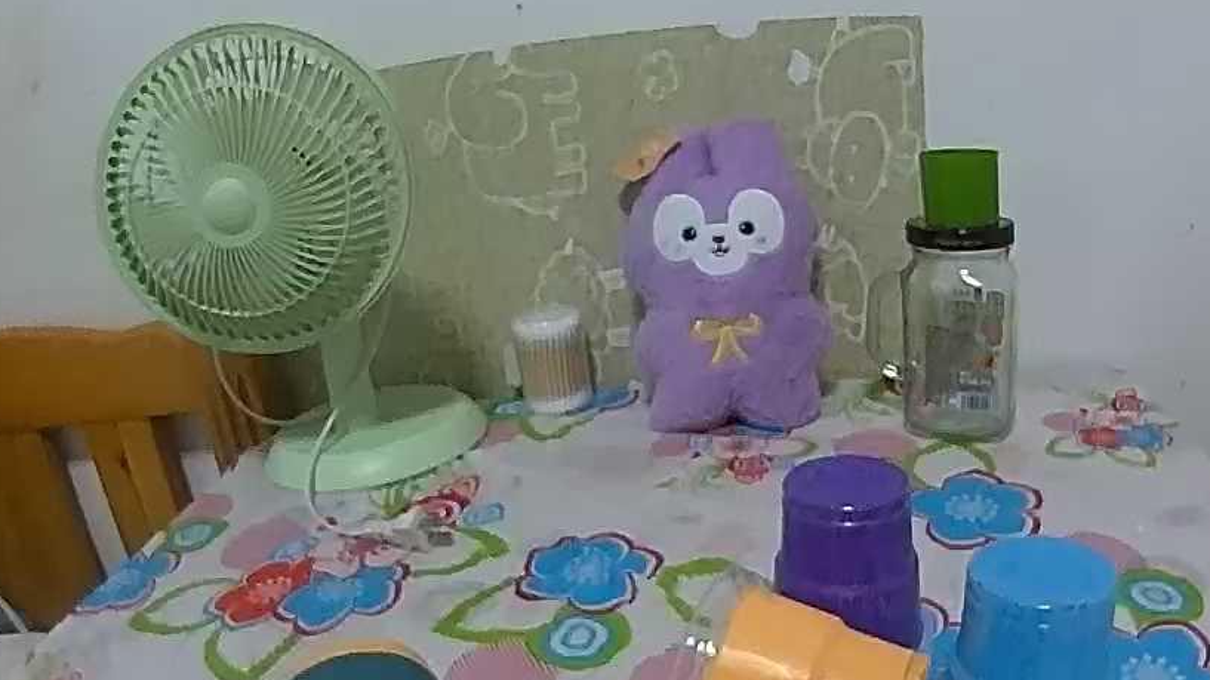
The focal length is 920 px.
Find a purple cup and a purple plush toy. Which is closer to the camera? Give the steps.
Purple cup: at (843, 560), depth ≈ 35.0 cm
Purple plush toy: at (720, 225), depth ≈ 61.4 cm
Compare the depths: 35.0 < 61.4
Answer: purple cup
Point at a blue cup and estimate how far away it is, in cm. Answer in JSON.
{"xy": [1033, 640], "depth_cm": 26.6}
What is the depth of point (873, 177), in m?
0.66
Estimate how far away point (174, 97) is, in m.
0.49
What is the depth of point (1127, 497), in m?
0.48
